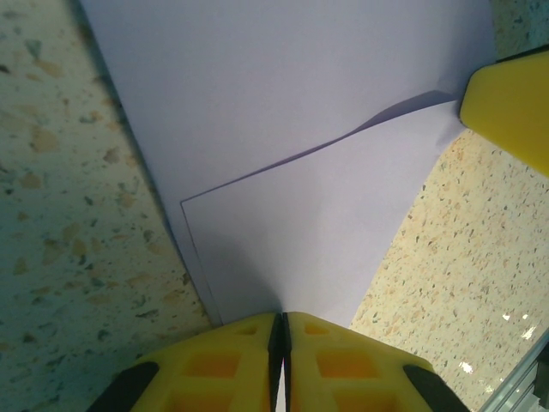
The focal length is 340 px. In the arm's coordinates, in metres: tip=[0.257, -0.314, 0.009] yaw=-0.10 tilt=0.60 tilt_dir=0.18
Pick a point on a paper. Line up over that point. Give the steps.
Paper: at (233, 87)
Spot straight below the gripper: (277, 327)
Offset right in the picture ~ -0.011 m
Offset up in the picture ~ 0.063 m
Picture right, in the arm's axes = (cos(yaw), sin(yaw)) = (cos(-0.10), sin(-0.10)) = (0.995, -0.100)
Picture up, in the arm's axes = (-sin(yaw), cos(yaw)) = (0.100, 0.995)
Move = offset right * picture right + offset up * picture up = -0.011 * (0.995, -0.100) + 0.063 * (0.100, 0.995) = (-0.005, 0.064) m
New position = tip + move = (0.257, -0.314) + (-0.005, 0.064) = (0.252, -0.250) m
Length of the move = sqrt((-0.005)**2 + 0.064**2) = 0.064 m
Lined up before the move (within 0.02 m)? 0.064 >= 0.02, so no
